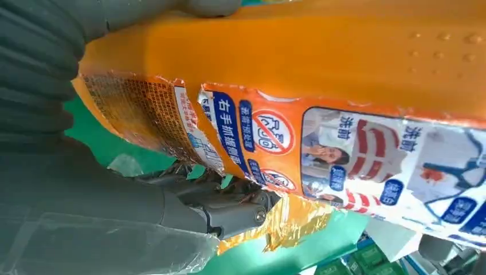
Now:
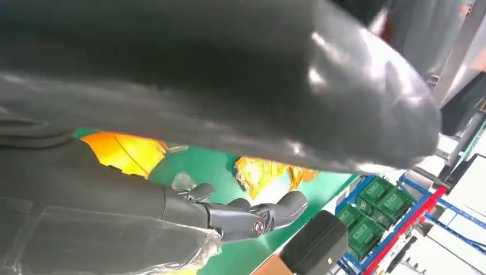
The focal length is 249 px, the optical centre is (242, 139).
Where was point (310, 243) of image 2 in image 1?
out of view
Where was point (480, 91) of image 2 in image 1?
out of view
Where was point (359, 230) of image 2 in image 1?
out of view
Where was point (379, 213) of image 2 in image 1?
out of view
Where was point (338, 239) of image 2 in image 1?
out of view
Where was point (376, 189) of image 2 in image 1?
[373, 255]
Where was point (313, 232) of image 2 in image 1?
out of view
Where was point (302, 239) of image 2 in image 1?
out of view
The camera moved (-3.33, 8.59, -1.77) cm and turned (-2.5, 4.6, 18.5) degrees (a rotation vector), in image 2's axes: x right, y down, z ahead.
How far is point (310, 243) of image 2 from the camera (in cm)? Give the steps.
Same point in image 1: out of view, so can't triangulate
Estimated depth ≈ 75.2 cm
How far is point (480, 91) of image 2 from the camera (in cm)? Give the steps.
Same point in image 1: out of view, so can't triangulate
Estimated depth ≈ 107.8 cm
